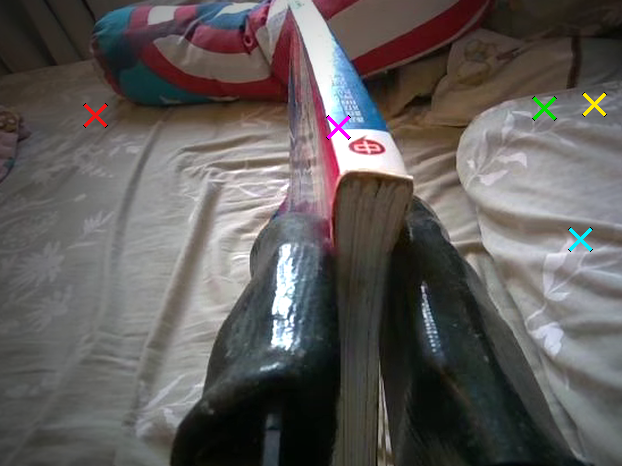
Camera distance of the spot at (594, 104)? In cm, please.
It's 50.7 cm away.
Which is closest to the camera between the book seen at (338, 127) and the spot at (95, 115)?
It's the book seen at (338, 127).
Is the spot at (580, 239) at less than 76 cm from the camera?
yes
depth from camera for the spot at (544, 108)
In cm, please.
Looks like 52.5 cm.
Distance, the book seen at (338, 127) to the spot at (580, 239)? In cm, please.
My estimate is 38.3 cm.
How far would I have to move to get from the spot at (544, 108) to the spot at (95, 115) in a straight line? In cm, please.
Roughly 96.4 cm in a straight line.
